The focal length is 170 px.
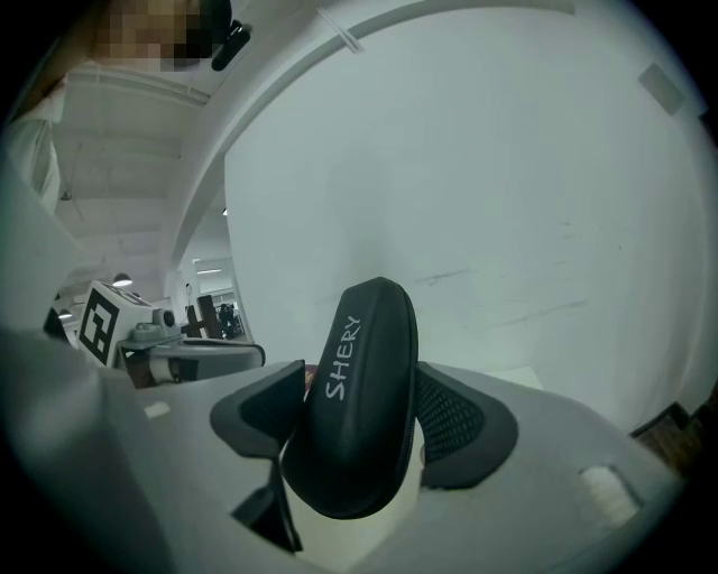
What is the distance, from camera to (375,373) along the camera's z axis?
3.15 inches

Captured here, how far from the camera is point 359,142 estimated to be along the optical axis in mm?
408

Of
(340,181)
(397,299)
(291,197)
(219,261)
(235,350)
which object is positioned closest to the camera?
(397,299)

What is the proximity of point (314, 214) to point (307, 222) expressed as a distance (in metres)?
0.037

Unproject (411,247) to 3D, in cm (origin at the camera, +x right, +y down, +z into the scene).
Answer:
(12.9, -9.3, 40.8)

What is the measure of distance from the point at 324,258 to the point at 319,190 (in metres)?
0.223

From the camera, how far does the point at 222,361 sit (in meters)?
0.115

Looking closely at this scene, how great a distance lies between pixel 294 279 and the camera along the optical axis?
0.606 meters

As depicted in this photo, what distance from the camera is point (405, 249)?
0.416m

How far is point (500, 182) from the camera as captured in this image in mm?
283

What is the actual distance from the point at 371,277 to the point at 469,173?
14.24 inches

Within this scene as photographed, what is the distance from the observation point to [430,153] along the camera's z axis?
33.9 cm

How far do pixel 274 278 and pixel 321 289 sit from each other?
25.3 cm

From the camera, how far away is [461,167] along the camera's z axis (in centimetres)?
31.6

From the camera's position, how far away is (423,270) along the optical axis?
0.405 meters

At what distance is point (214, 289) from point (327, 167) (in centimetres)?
477.3

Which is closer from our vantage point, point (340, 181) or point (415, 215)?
point (415, 215)

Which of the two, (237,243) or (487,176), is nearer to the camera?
(487,176)

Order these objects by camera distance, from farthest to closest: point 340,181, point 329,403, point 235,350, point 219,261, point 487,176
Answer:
point 219,261 > point 340,181 > point 487,176 > point 235,350 > point 329,403

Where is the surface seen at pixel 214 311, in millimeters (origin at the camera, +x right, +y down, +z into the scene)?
(-1583, 292, 1516)

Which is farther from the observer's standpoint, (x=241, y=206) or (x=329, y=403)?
(x=241, y=206)

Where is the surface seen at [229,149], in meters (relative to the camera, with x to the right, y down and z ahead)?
(-0.799, -0.830, 0.720)

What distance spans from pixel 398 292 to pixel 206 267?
5.083 metres
